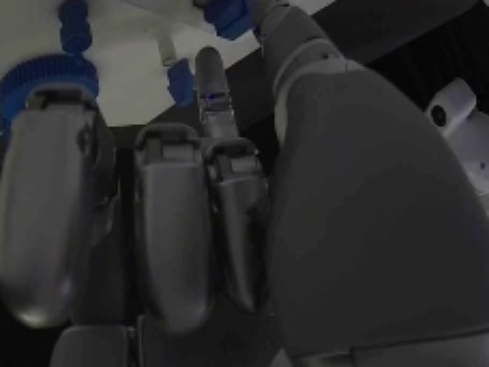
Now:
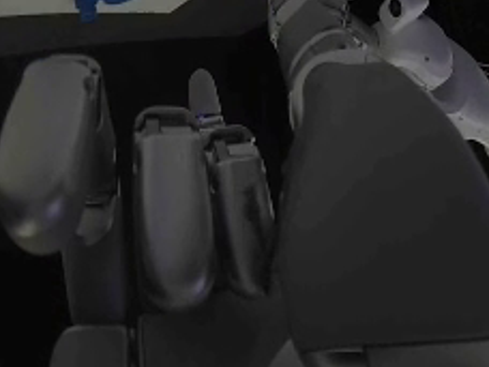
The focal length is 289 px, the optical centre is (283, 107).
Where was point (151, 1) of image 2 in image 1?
[116, 115]
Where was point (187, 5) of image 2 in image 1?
[168, 115]
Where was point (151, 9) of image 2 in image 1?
[116, 124]
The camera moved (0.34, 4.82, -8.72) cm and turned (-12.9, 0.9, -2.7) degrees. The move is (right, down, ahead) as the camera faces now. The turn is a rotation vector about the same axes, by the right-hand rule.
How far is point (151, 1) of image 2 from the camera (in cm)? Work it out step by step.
Match in image 1: (116, 115)
Lens distortion: too large to triangulate
Depth ≈ 32.2 cm
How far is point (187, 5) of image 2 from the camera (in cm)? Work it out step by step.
Match in image 1: (168, 115)
Lens distortion: too large to triangulate
Depth ≈ 39.3 cm
